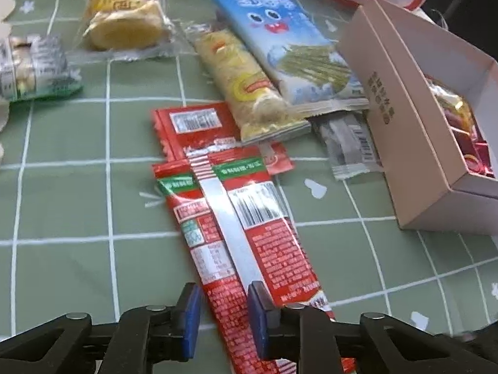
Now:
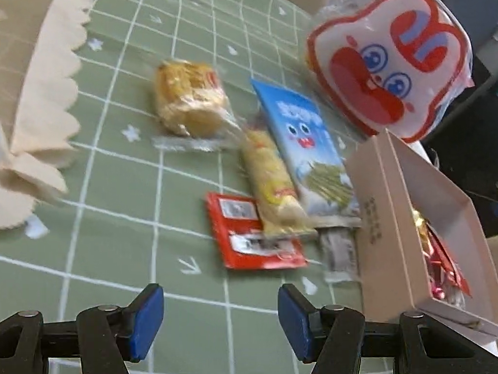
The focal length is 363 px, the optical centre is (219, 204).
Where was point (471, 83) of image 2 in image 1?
out of view
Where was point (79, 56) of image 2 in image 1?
[9, 23]
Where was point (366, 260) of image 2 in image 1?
[384, 145]
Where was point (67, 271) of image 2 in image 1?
[14, 238]
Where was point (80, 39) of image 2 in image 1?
[9, 8]
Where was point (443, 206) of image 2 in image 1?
[466, 73]
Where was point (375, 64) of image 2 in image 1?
out of view
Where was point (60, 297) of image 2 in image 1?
[10, 267]
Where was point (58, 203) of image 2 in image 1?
out of view
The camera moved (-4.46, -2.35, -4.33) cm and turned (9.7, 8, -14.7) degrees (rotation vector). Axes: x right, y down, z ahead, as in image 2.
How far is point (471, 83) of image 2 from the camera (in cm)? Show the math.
In image 1: out of view, so can't triangulate
Depth by eye: about 39.2 cm
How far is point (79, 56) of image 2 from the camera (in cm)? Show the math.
In image 1: (9, 23)
Lens distortion: too large to triangulate
Depth by eye: about 28.2 cm
